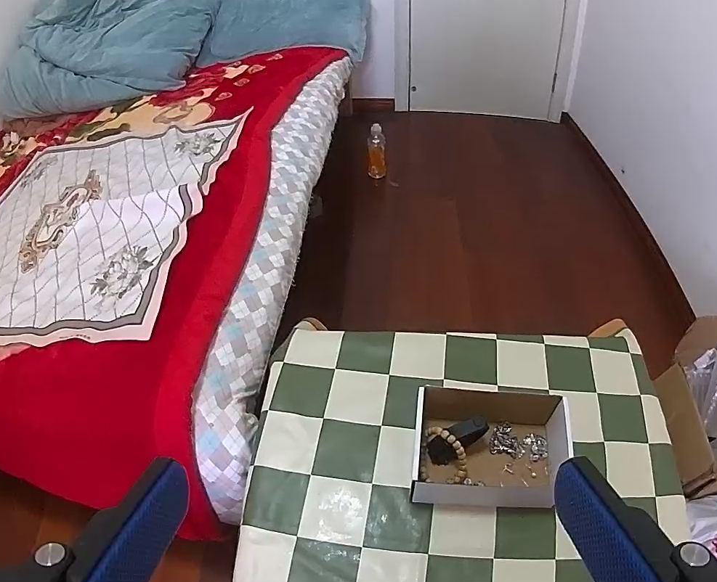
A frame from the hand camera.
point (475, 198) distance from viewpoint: 1678 mm
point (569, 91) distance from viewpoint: 2092 mm
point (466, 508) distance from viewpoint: 463 mm
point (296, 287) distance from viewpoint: 1360 mm
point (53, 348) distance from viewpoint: 578 mm
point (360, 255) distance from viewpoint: 1455 mm
